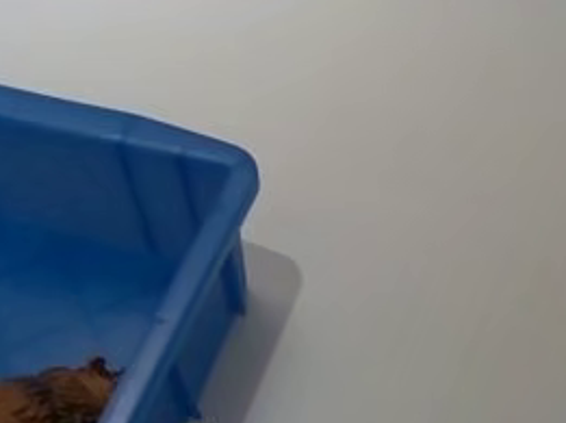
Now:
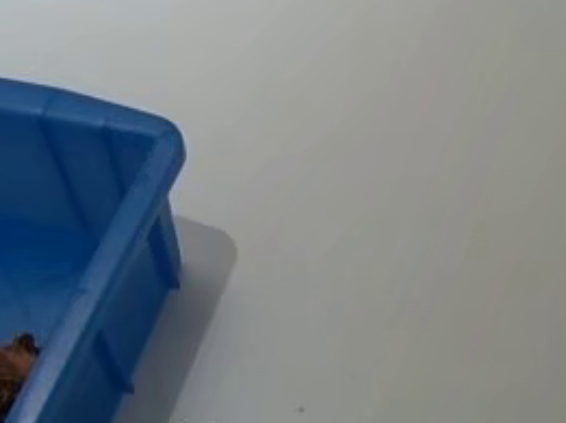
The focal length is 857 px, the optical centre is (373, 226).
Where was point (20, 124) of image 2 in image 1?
[98, 149]
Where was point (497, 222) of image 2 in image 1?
[564, 256]
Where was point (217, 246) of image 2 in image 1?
[283, 272]
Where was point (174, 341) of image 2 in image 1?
[241, 367]
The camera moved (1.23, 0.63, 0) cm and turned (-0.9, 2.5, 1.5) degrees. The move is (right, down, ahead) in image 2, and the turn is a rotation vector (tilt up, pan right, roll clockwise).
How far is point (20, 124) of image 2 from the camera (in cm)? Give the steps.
Same point in image 1: (98, 149)
Lens distortion: small
Corrected for the turn = (98, 149) rotated by (0.9, -2.5, -1.5) degrees = (54, 142)
Disparity in x = 54 − 20 = 34 px
Pixels from centre = 54 − 373 = -319 px
Depth = (focal length × move right − pixels from centre × move ahead) ÷ disparity = (857 × 1.23 − (-319) × 0) ÷ 34 = (1054.11 − 0) ÷ 34 = 1054.11 ÷ 34 = 31.0 cm
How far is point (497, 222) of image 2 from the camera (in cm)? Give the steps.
Same point in image 1: (564, 256)
Lens distortion: small
Corrected for the turn = (564, 256) rotated by (0.9, -2.5, -1.5) degrees = (526, 238)
Disparity in x = 526 − 497 = 29 px
Pixels from centre = 526 − 373 = 153 px
Depth = (focal length × move right − pixels from centre × move ahead) ÷ disparity = (857 × 1.23 − 153 × 0) ÷ 29 = (1054.11 − 0) ÷ 29 = 1054.11 ÷ 29 = 36.3 cm
